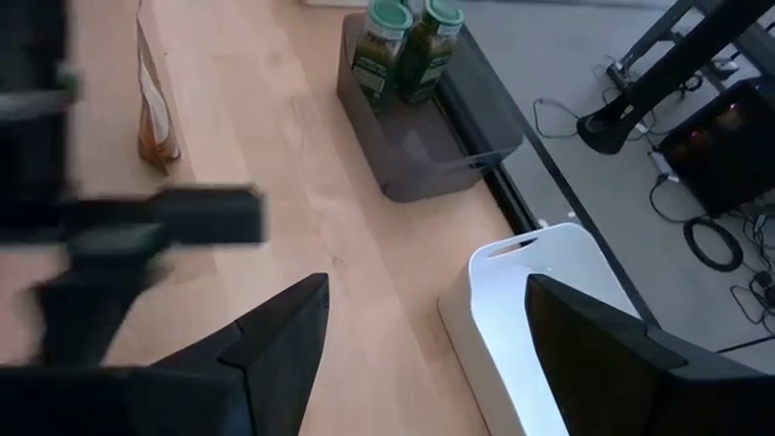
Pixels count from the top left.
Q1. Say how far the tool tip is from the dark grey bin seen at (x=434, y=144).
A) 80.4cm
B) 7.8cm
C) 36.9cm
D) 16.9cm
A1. C

